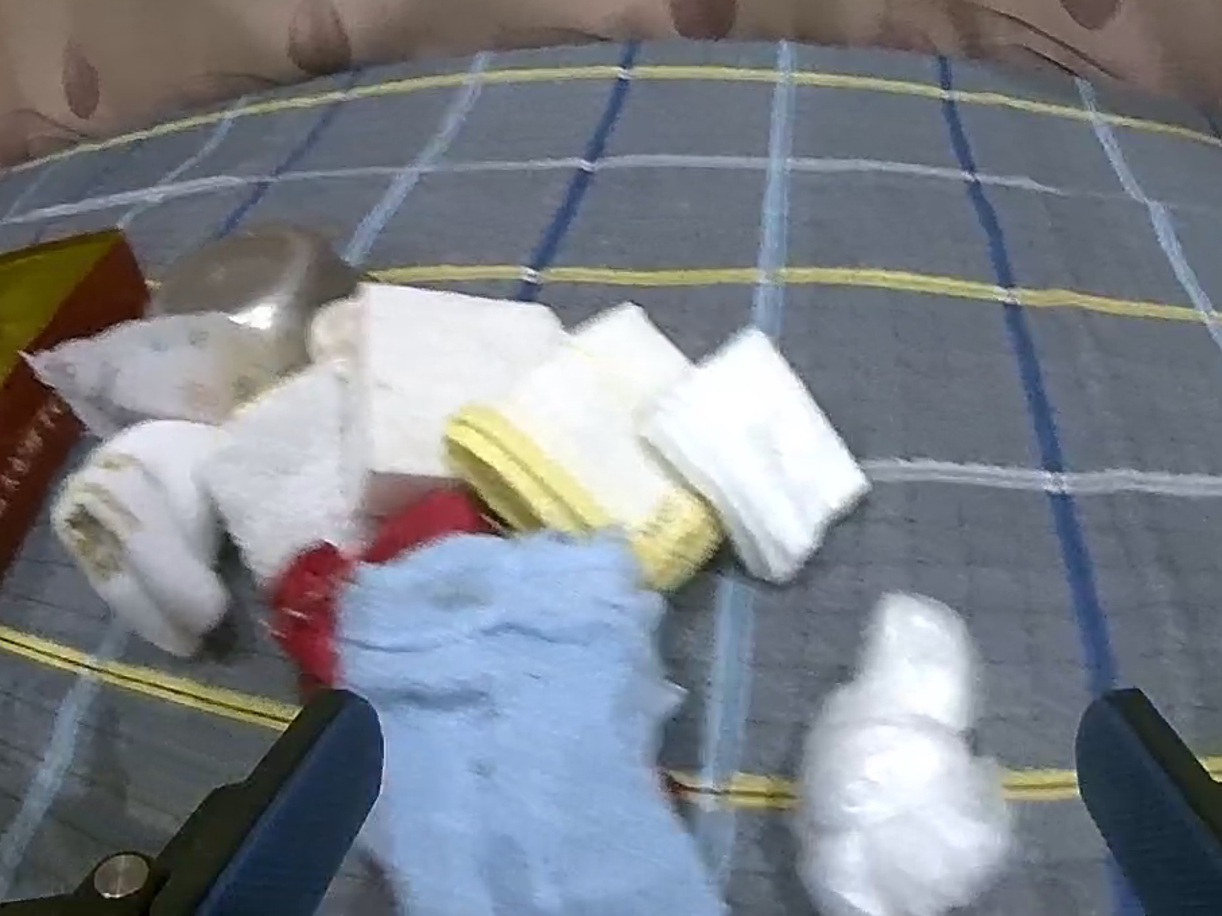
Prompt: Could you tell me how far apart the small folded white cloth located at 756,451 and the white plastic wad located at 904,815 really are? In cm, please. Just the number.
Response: 10.9

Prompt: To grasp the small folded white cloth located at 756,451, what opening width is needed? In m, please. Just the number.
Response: 0.062

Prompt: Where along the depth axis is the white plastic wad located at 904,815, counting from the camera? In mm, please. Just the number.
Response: 160

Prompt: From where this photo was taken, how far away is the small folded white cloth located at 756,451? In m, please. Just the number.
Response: 0.232

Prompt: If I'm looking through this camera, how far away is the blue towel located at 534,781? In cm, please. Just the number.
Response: 14.9

